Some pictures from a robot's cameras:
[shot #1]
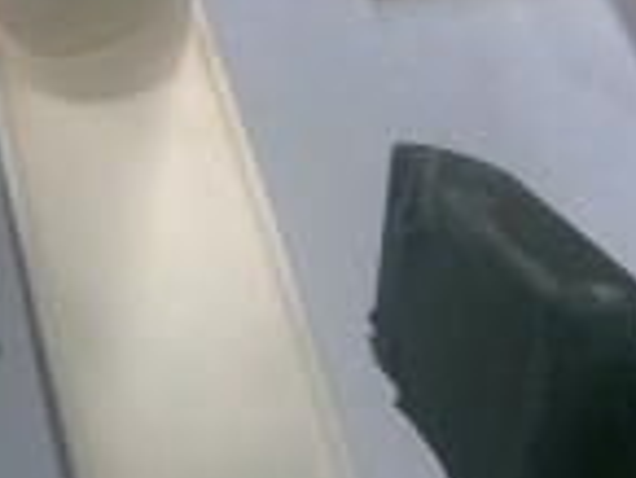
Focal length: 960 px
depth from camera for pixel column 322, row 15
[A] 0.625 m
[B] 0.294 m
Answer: B
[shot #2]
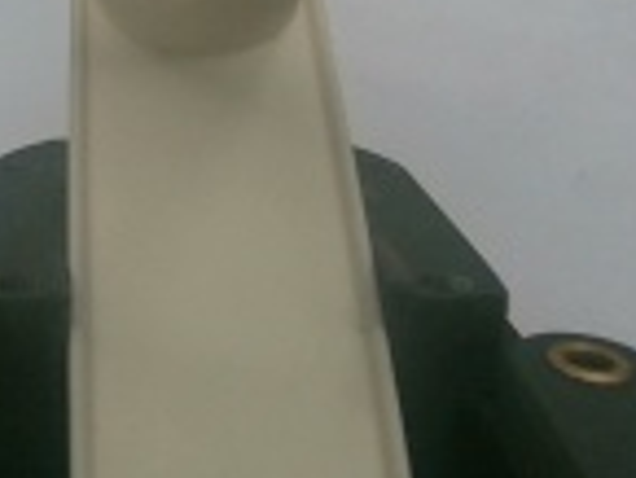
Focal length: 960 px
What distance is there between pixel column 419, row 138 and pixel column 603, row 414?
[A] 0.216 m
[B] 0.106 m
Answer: A
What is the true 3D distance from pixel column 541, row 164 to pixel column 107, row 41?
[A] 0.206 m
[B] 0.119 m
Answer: A
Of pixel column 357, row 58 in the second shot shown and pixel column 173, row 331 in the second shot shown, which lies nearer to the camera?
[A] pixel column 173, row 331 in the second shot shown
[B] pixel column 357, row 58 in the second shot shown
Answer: A
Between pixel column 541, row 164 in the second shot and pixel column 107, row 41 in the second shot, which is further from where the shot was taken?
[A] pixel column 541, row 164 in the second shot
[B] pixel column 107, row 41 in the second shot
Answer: A
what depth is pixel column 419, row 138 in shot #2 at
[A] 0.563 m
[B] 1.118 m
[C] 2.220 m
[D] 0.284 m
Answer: D
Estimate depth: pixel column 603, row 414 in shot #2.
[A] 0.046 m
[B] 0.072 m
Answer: B
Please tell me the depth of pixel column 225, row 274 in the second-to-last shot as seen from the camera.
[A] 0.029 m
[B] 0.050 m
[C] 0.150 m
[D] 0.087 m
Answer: D
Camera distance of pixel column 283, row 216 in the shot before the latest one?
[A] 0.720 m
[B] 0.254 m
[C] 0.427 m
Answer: B
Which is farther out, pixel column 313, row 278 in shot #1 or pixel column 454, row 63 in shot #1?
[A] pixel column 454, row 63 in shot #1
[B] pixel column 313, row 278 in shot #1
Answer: A
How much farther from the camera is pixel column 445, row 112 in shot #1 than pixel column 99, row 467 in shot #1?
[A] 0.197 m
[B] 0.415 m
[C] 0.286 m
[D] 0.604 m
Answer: A
